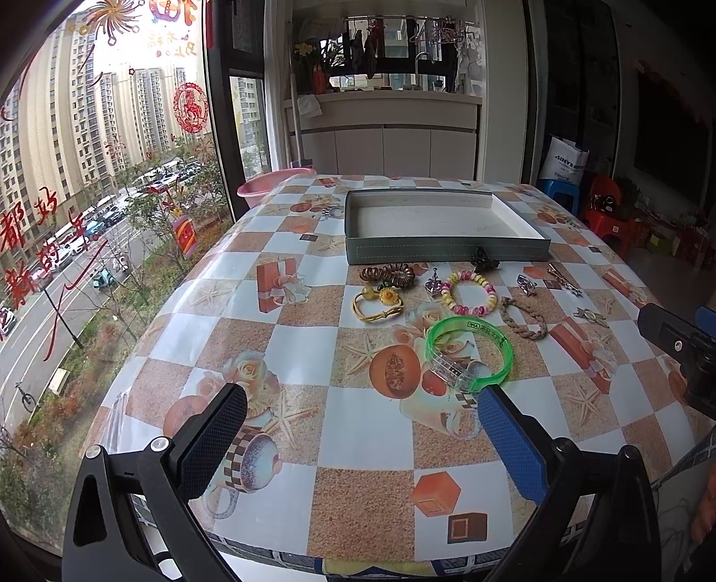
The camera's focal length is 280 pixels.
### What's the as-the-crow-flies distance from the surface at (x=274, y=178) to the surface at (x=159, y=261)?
Approx. 76.7 centimetres.

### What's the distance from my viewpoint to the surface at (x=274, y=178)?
Approx. 130.7 centimetres.

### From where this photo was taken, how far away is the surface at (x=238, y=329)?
Approx. 25.3 centimetres.

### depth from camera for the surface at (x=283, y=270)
Approx. 33.3 centimetres.

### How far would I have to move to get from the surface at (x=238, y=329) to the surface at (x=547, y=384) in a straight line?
Approx. 28.9 centimetres.

